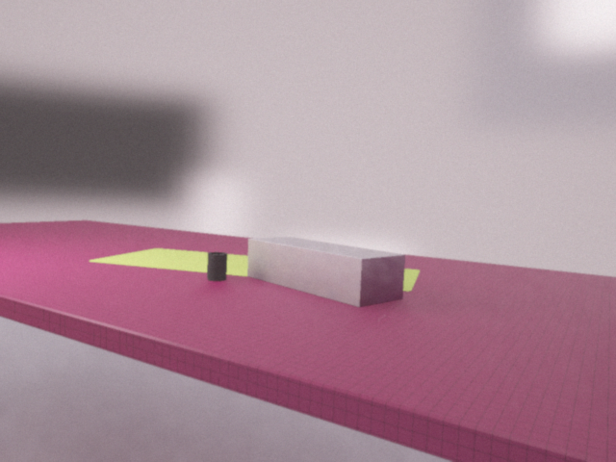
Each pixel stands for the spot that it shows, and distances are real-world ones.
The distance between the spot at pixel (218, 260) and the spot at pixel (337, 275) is 21.2 centimetres.
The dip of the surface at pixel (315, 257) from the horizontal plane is 90°.
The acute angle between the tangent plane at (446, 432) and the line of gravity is 0°.
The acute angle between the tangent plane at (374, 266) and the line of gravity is 0°.
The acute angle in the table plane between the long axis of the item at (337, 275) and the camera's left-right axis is 49°.
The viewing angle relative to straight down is 85°.
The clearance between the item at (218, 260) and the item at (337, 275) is 4.2 centimetres.
